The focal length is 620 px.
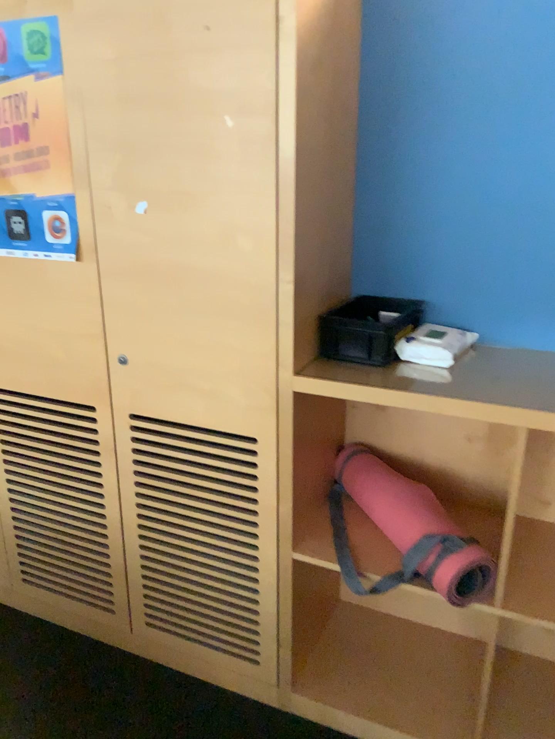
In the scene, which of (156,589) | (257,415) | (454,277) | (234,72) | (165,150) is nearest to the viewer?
(234,72)

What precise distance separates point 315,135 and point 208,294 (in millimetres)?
455

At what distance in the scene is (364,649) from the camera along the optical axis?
1970mm

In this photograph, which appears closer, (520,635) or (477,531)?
(477,531)

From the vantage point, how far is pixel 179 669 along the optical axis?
6.54 ft

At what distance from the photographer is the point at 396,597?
82.8 inches

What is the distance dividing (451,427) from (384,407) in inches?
8.1

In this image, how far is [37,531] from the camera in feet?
6.92

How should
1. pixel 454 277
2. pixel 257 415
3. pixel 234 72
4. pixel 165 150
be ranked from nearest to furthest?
pixel 234 72 → pixel 165 150 → pixel 257 415 → pixel 454 277

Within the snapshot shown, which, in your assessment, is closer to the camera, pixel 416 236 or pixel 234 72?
pixel 234 72

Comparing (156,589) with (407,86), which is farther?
(156,589)

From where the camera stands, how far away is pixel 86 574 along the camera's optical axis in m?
2.07

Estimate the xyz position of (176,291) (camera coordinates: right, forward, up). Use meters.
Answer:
(-0.26, 1.57, 0.18)

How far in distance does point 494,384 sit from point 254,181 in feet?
2.46

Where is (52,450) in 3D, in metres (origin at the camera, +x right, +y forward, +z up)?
(-0.71, 1.95, -0.28)

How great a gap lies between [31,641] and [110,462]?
771 mm

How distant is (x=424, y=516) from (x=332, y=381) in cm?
44

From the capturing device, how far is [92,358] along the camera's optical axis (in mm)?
1762

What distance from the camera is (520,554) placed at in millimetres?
1666

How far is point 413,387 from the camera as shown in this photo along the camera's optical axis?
1471 millimetres

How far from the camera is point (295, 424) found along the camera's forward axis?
1.57 metres

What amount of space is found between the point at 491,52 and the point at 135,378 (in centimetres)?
124

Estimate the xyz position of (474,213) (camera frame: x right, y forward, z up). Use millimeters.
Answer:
(526, 1639, 394)
